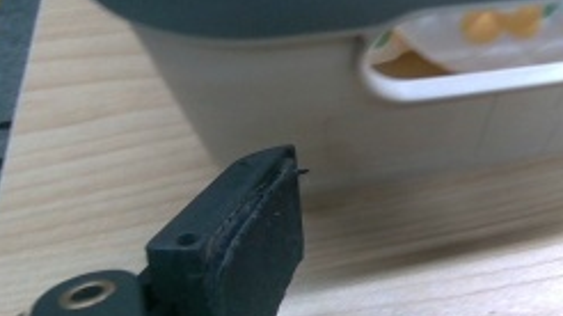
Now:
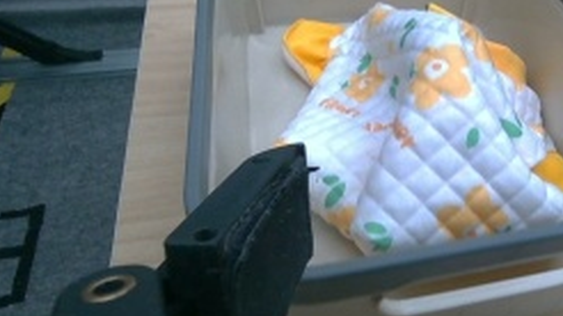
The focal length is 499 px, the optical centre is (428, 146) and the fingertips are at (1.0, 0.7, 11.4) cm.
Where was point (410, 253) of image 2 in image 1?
out of view
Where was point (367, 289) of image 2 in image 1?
[337, 19]
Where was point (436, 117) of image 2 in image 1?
out of view
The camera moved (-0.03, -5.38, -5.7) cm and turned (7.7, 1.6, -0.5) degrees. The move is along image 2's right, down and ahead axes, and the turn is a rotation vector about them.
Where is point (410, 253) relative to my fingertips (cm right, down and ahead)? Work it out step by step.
In image 1: out of view, so can't triangulate
Depth by eye ≈ 14.7 cm
Right of the camera = (x − centre x) × depth ÷ focal length = (410 − 428) × 14.7 ÷ 499 = -0.5 cm
Down from the camera = (y − centre y) × depth ÷ focal length = (253 − 146) × 14.7 ÷ 499 = 3.2 cm
From the fingertips = (right, down, depth) − fingertips = (-0.5, 3.2, 14.7) − (1.0, 0.7, 11.4) = (-1.5, 2.5, 3.3) cm
Would the fingertips close on that exact spot? no
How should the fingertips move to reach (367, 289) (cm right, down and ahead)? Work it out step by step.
In image 1: (337, 19)
Lens distortion: small
Without the rotation = (337, 19) rotated by (-7.7, -1.6, 0.5) degrees = (326, 87)
Disparity in y = 87 − 289 = -202 px
Pixels from centre = 87 − 146 = -59 px
Depth = (focal length × move down − pixels from centre × move ahead) ÷ disparity = (499 × (-5.38) − (-59) × (-5.7)) ÷ (-202) = (-2684.62 − 336.3) ÷ (-202) = -3020.92 ÷ (-202) = 15.0 cm
Right of the camera = (x − centre x) × depth ÷ focal length = (367 − 428) × 15.0 ÷ 499 = -1.8 cm
Down from the camera = (y − centre y) × depth ÷ focal length = (289 − 146) × 15.0 ÷ 499 = 4.3 cm
From the fingertips = (right, down, depth) − fingertips = (-1.8, 4.3, 15.0) − (1.0, 0.7, 11.4) = (-2.8, 3.6, 3.6) cm
Would the fingertips close on that exact spot? no
